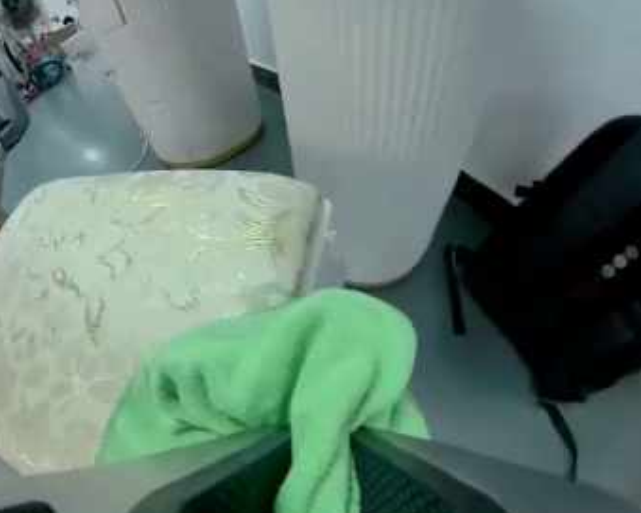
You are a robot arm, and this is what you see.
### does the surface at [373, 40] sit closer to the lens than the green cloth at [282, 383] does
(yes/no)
No

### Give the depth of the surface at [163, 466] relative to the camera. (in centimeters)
6.1 cm

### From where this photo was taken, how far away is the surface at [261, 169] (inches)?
33.7 in

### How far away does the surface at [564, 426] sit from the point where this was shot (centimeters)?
40.8 cm

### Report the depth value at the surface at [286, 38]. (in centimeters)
28.0 cm

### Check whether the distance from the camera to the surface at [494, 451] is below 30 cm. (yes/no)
No

